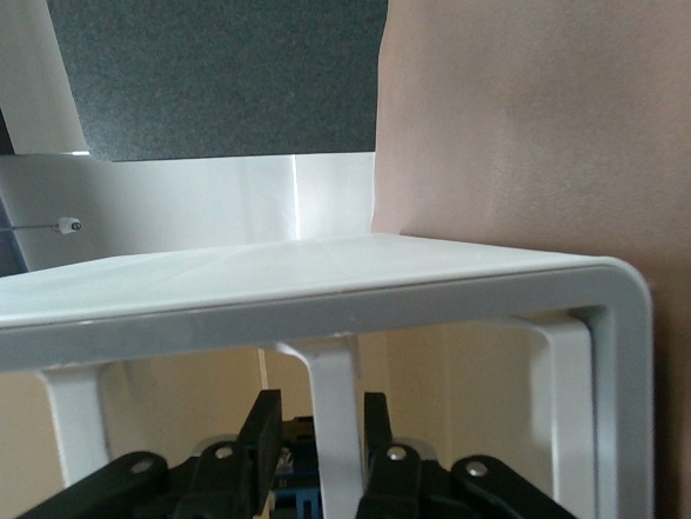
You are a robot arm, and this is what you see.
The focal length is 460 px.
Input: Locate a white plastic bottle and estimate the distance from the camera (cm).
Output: white plastic bottle not found
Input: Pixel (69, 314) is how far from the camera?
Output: 11.0 cm
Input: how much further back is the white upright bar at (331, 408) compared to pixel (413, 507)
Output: 2.9 cm
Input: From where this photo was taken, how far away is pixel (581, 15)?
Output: 15.6 cm
